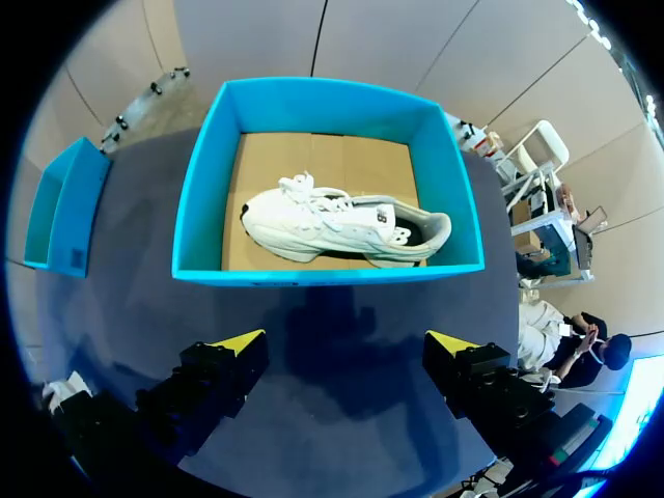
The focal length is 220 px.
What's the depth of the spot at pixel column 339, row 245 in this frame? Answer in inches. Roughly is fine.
11

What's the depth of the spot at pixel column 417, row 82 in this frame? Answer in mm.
1211

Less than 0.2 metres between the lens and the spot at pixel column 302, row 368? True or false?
false

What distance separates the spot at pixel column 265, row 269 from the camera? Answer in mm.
323

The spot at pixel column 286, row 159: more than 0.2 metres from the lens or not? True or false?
true

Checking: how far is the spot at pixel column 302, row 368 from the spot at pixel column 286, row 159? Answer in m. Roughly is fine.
0.36

